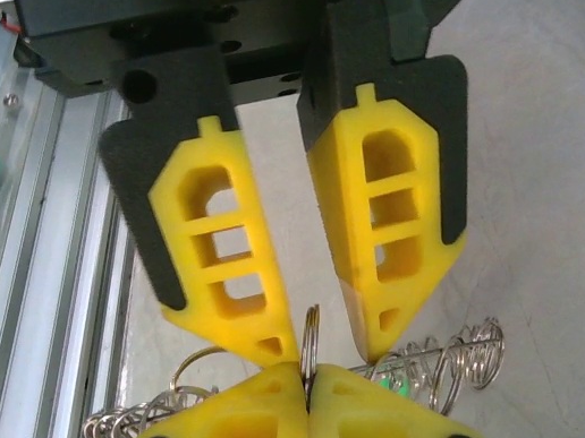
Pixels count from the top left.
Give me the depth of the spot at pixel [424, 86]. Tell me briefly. 3.4 inches from the camera.
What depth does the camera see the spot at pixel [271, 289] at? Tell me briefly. Maybe 3.7 inches.
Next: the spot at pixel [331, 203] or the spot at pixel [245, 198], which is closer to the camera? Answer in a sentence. The spot at pixel [245, 198] is closest.
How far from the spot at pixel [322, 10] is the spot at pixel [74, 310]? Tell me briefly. Best guess: 9.8 inches.
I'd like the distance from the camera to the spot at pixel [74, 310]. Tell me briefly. Close to 10.6 inches.
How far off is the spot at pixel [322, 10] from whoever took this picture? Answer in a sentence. That's 3.4 inches.
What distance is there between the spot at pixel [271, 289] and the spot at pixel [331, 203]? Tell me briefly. roughly 1.1 inches
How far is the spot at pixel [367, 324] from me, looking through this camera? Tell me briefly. Around 4.0 inches.
